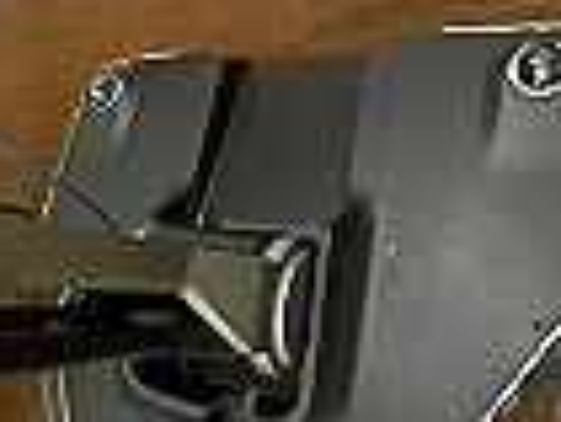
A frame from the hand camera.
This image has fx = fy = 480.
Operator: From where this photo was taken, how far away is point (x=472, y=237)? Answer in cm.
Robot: about 41.1 cm
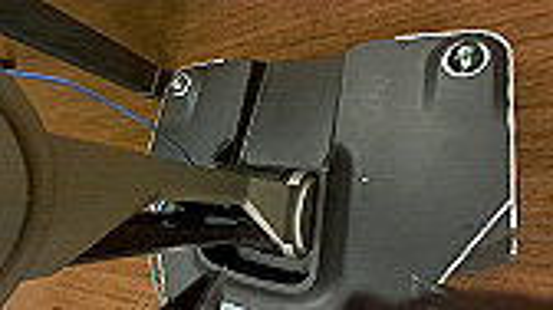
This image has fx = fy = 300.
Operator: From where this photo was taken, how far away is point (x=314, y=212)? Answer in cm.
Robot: about 40.7 cm
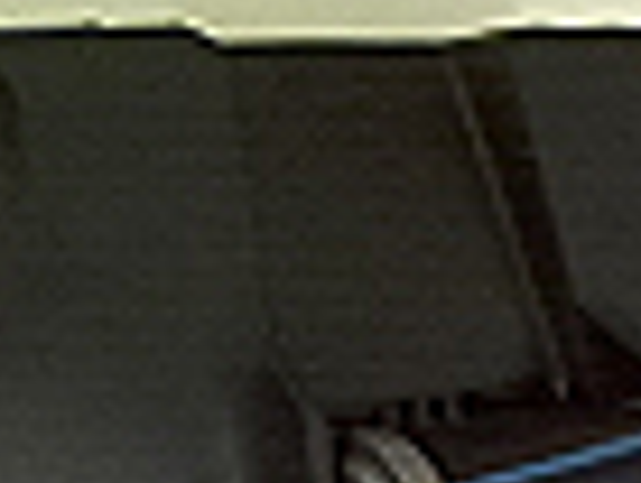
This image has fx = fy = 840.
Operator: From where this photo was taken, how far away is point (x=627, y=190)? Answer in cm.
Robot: about 56.8 cm
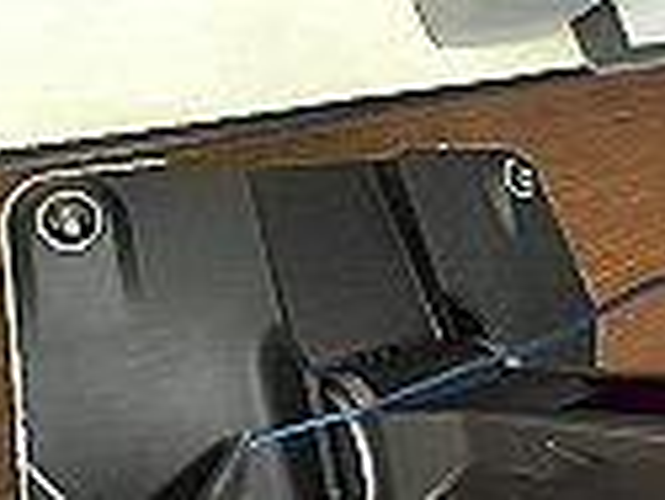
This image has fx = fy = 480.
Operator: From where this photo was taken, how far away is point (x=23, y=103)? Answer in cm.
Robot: about 71.3 cm
